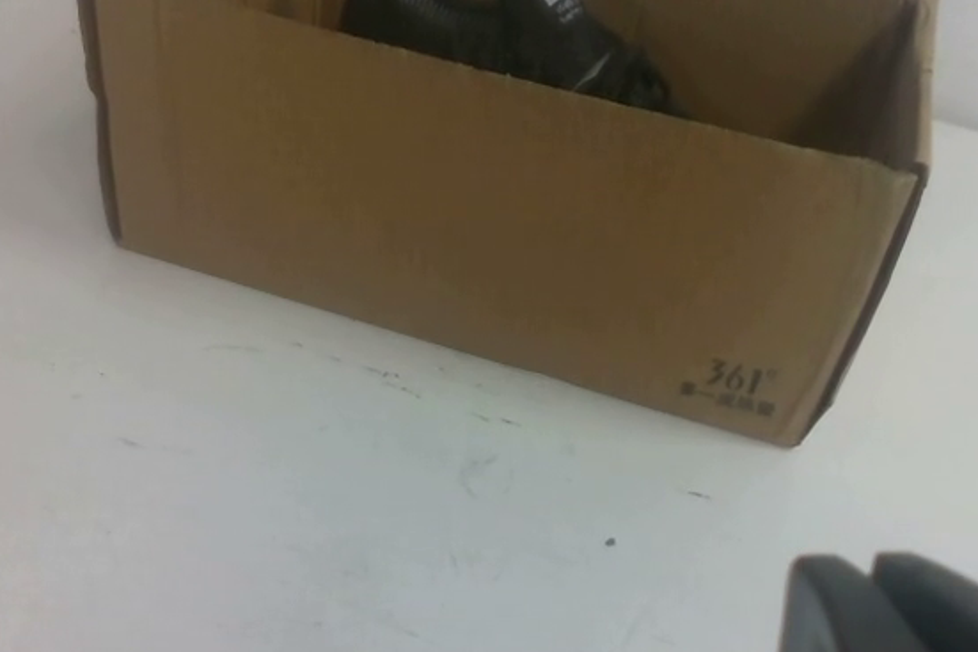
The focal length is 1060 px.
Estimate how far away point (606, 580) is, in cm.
37.3
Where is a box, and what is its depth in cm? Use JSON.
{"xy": [689, 269], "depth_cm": 40.0}
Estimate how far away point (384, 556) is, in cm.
36.9
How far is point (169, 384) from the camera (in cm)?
42.5
